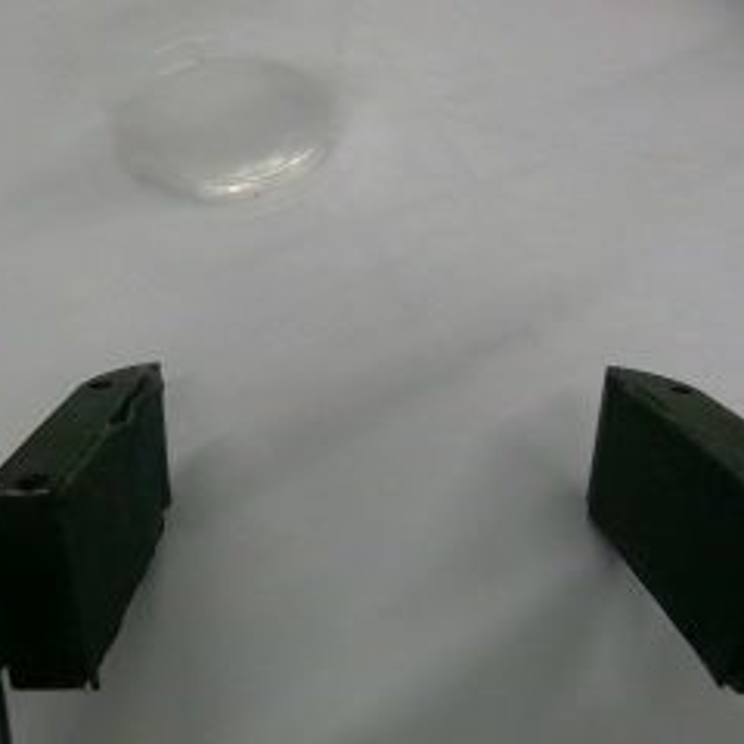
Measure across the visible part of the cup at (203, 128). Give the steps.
Real size ≈ 5.1 cm
Opposite edges: (113, 128), (336, 128)
Size in the image = 336 - 113 = 223 px
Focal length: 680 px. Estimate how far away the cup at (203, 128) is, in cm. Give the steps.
Distance = focal length * real size / size in the image = 680 * 5.1 / 223 = 15.6 cm
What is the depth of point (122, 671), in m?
0.096
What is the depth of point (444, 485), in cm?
11.1
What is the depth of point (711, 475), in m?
0.066
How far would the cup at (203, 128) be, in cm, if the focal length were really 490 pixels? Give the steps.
Distance = focal length * real size / size in the image = 490 * 5.1 / 223 = 11.2 cm
